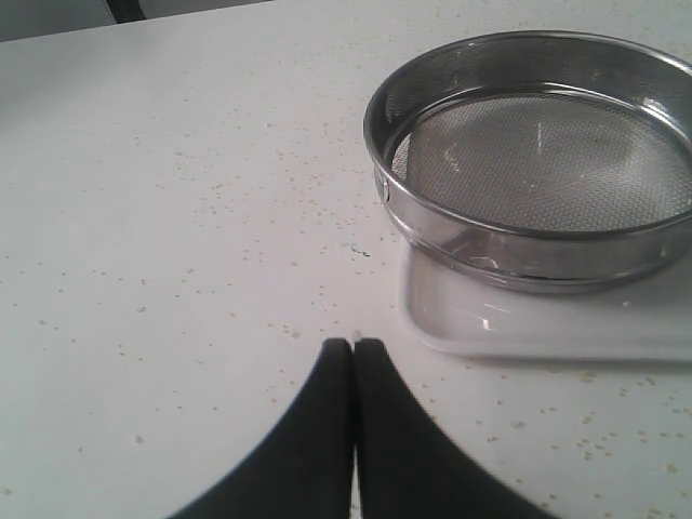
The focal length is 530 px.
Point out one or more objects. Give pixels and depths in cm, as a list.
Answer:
- white tray (509, 325): 27.3 cm
- sieve (518, 234): 24.6 cm

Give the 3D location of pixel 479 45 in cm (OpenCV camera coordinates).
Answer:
(9.4, -13.2, 37.2)

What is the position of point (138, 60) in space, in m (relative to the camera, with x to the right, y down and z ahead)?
(-0.226, -0.193, 0.589)

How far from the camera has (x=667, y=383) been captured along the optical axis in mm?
241

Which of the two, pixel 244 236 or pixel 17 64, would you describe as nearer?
pixel 244 236

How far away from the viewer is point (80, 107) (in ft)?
1.742

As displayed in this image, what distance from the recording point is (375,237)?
335mm

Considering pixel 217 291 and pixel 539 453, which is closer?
pixel 539 453

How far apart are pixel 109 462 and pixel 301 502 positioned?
232mm

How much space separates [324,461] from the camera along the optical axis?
0.235 feet

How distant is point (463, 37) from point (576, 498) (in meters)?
0.416

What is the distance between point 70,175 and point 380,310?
0.993 ft

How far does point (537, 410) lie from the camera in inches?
9.49

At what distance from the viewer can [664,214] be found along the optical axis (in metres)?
0.291

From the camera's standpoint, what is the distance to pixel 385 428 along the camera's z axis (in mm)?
80

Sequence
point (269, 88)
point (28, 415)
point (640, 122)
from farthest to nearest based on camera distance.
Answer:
1. point (269, 88)
2. point (640, 122)
3. point (28, 415)

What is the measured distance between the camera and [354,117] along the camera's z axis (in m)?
0.440

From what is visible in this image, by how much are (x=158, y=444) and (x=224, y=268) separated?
4.46 inches
